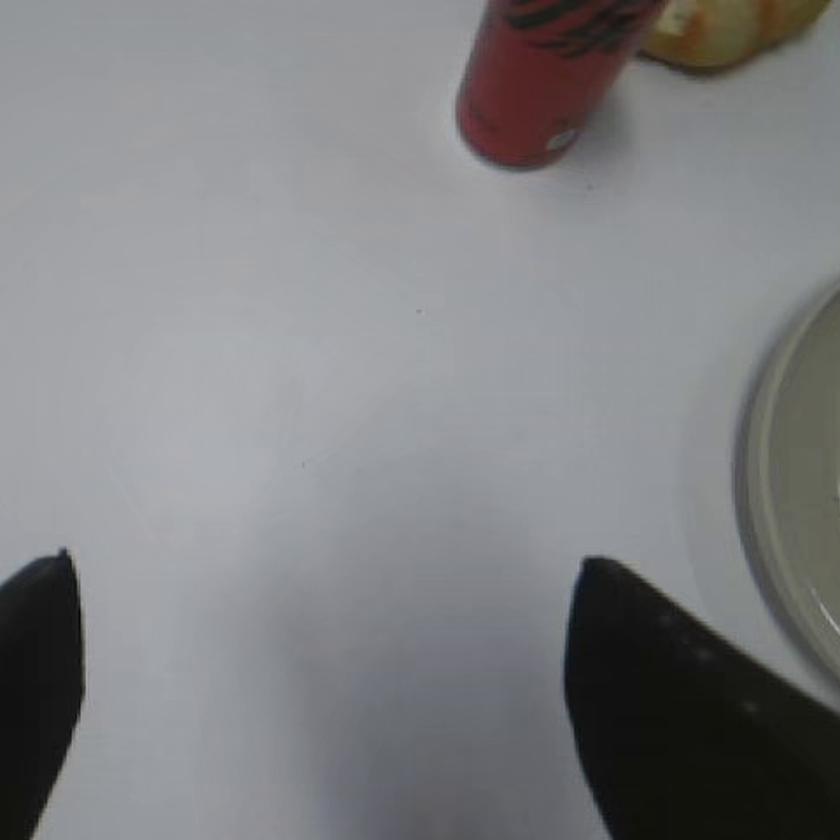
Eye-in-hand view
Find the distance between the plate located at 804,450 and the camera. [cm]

33 cm

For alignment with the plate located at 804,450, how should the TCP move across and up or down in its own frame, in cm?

right 19 cm and down 7 cm

